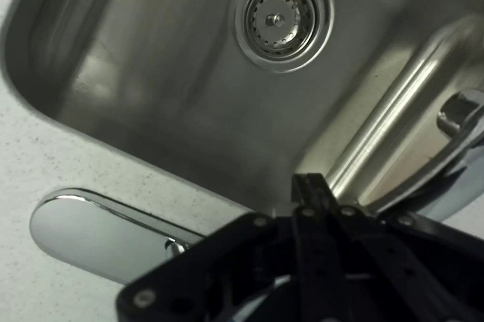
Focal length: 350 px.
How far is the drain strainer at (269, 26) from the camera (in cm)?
42.1
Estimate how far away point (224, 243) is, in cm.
10.8
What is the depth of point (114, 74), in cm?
37.3
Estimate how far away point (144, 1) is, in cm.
35.1
